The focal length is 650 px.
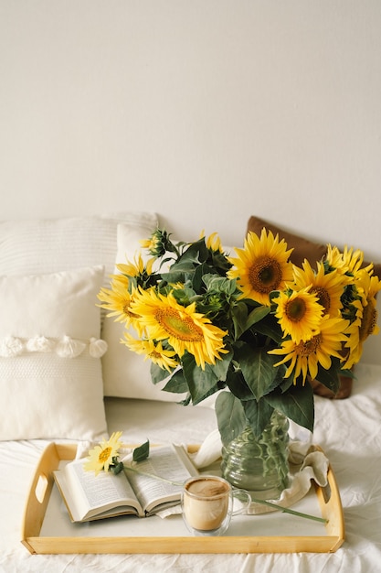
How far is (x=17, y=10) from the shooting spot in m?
1.98

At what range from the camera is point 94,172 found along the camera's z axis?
2078 mm

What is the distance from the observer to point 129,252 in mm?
1881

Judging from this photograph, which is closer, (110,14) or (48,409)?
(48,409)

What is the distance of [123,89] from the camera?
6.59 feet

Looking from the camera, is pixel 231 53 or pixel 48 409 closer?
pixel 48 409

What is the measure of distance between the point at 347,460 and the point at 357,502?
0.17 m

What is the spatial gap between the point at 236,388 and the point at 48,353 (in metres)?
0.67

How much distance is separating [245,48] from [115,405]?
1.11 m

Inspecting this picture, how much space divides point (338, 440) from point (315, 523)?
1.32 feet

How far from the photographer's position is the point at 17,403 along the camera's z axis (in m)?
1.59

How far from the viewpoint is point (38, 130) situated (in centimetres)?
207

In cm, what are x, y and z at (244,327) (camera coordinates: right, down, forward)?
(8, 6, 102)

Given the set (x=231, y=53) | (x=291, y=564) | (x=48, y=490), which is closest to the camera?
(x=291, y=564)

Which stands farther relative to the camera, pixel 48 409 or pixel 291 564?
pixel 48 409

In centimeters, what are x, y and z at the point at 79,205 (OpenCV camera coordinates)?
(-36, -26, 211)

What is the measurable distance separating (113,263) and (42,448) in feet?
2.07

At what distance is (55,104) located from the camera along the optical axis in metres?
2.04

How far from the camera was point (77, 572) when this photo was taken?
105 cm

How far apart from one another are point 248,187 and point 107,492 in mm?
1151

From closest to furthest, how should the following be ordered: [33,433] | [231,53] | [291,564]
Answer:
[291,564], [33,433], [231,53]

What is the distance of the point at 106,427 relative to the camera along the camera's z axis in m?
1.66

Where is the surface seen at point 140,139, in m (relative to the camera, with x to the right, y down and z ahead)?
(-0.16, -0.46, 2.04)
